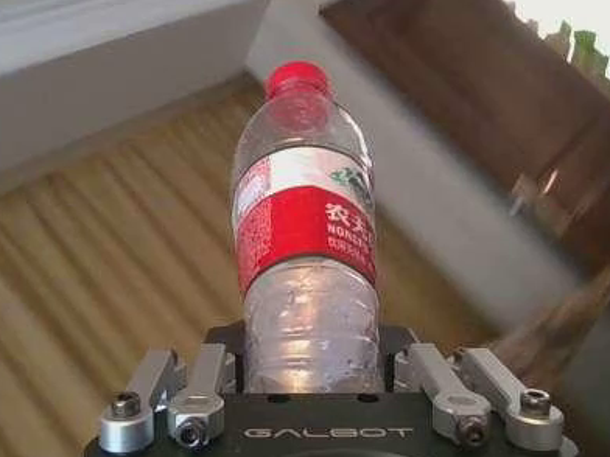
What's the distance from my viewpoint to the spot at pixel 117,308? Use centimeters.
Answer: About 245.6 centimeters.
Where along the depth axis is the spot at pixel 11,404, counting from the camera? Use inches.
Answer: Maybe 81.3 inches.
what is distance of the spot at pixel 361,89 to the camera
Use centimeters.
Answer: I'd estimate 251.8 centimeters.
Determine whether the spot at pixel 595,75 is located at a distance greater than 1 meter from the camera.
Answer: Yes.
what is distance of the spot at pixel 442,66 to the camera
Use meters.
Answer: It's 2.450 meters away.
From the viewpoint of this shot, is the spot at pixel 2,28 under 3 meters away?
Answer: Yes.
